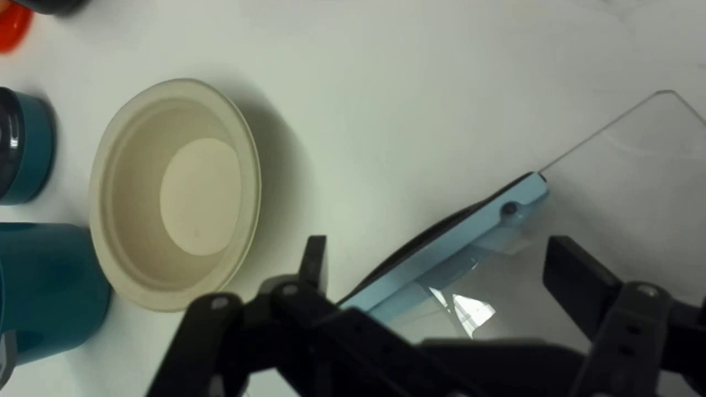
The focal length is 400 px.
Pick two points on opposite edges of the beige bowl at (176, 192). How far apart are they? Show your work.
Actual size ≈ 15.5 cm
Edge pixels: (173, 310), (177, 80)
Apparent size = √((177 − 173)² + (310 − 80)²) = 230 px
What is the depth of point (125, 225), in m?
0.308
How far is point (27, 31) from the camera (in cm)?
41.9
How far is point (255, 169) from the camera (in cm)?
24.6
